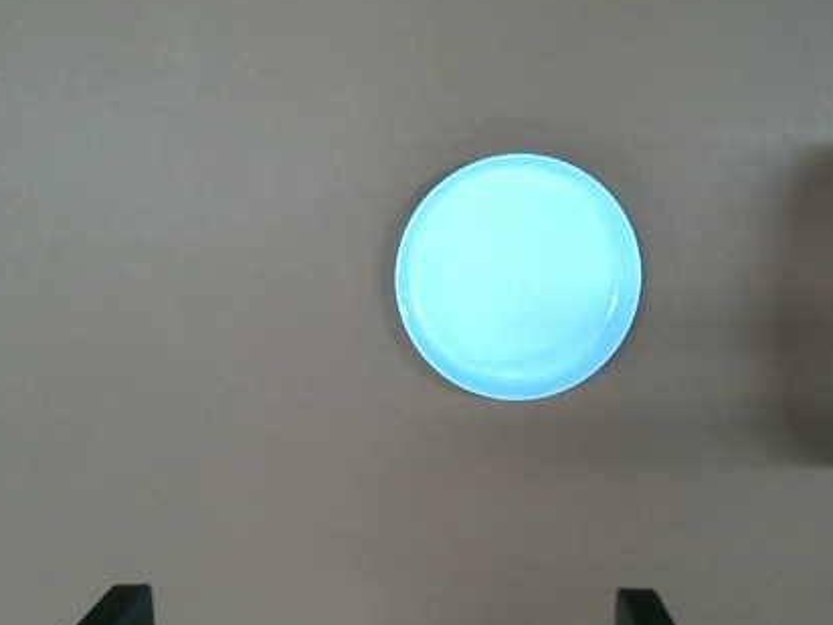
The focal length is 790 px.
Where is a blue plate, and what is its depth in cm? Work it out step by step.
Pixel: (518, 276)
Opposite edges: (395, 277), (641, 277)
Size in the image = 641 - 395 = 246 px
True size ≈ 18.7 cm
Distance from the camera = focal length · true size / size in the image = 790 · 18.7 / 246 = 60.1 cm
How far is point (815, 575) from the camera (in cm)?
64.9
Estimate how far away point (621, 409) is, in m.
0.63
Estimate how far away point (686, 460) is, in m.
0.63
